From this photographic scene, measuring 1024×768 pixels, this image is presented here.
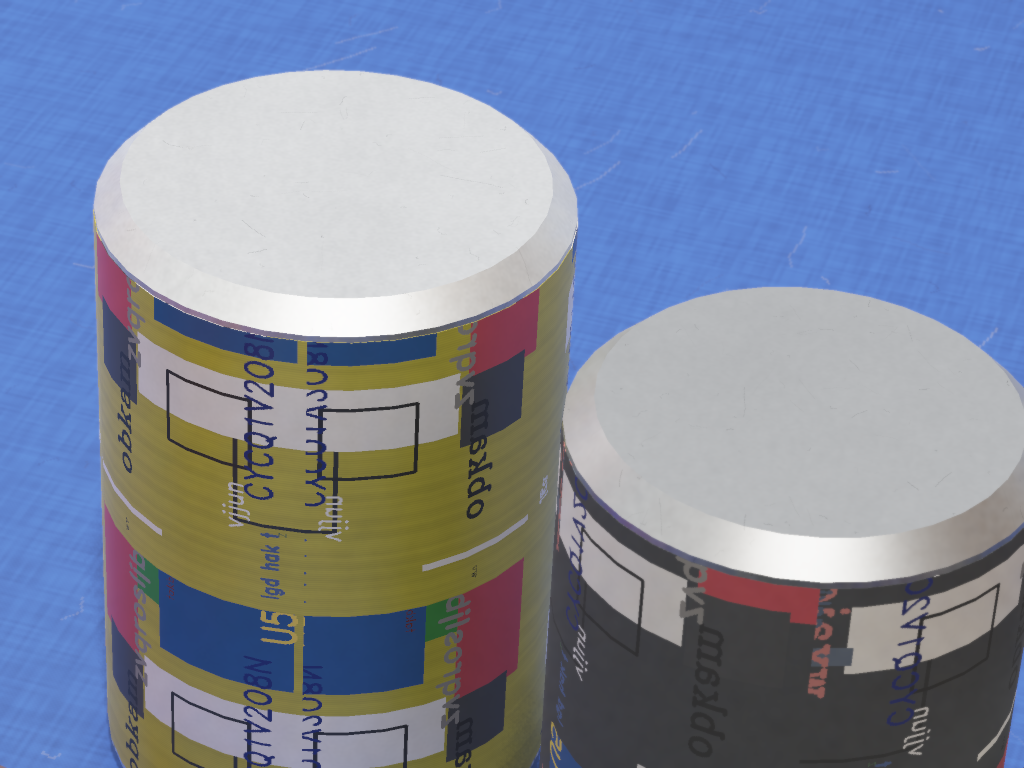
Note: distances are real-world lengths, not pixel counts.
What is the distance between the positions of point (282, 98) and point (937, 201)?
9.09 inches

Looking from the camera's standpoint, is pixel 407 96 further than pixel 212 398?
Yes

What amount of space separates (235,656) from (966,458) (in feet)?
0.445

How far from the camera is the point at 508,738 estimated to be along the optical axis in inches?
22.37

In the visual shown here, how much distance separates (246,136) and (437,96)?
33 millimetres

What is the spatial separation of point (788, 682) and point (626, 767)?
0.031m

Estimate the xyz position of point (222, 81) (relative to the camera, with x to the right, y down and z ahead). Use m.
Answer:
(-0.064, -0.067, 0.772)

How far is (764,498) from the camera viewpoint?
0.450 m

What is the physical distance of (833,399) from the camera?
0.469 meters

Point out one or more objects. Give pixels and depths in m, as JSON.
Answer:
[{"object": "can", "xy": [330, 426], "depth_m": 0.513}]

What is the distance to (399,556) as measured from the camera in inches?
20.84

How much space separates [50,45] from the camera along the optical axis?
781mm

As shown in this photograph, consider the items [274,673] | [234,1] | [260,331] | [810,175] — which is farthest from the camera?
[234,1]

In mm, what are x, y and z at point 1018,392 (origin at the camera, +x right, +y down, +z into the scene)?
(69, 1, 473)

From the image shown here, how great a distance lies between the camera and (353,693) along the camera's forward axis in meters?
0.543

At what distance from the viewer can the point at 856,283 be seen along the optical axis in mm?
716

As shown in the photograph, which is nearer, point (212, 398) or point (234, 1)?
point (212, 398)

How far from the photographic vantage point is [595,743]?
0.476 m
